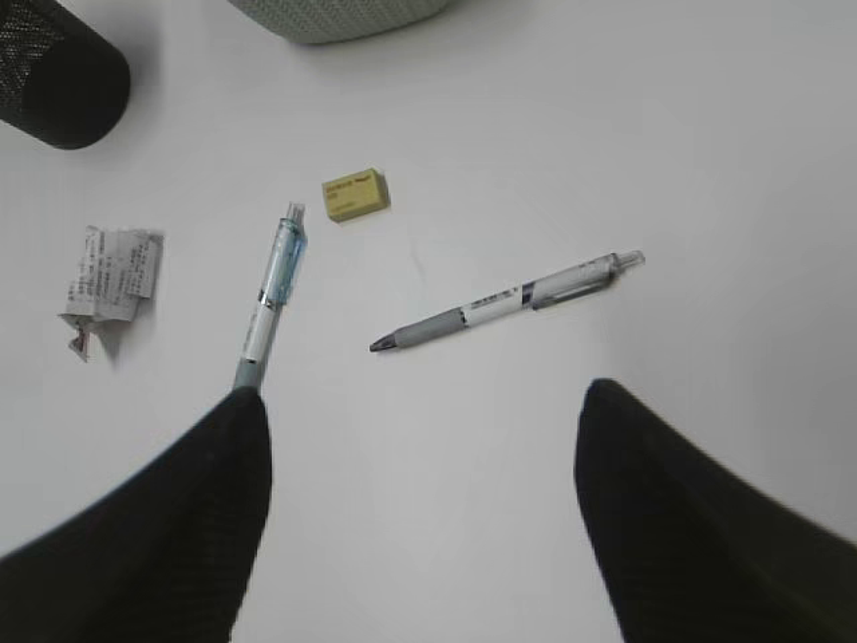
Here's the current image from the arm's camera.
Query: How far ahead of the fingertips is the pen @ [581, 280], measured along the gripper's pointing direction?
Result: 199 mm
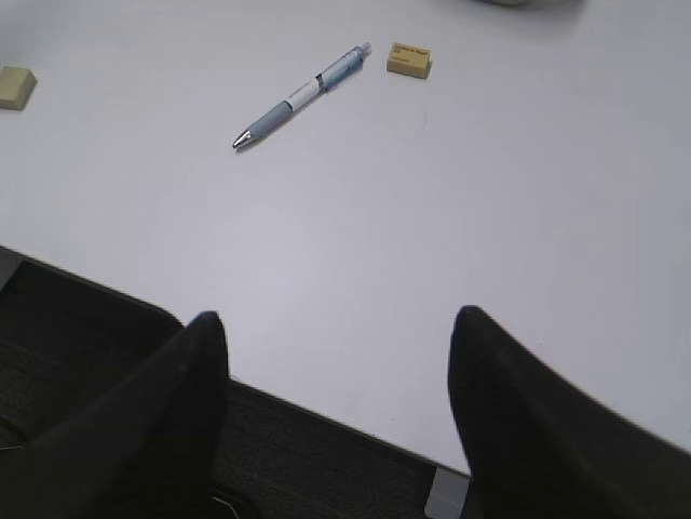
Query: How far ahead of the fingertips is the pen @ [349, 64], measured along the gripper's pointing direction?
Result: 345 mm
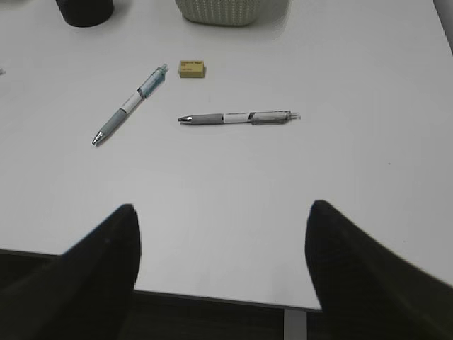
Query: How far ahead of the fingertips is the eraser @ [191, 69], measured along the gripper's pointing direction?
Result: 364 mm
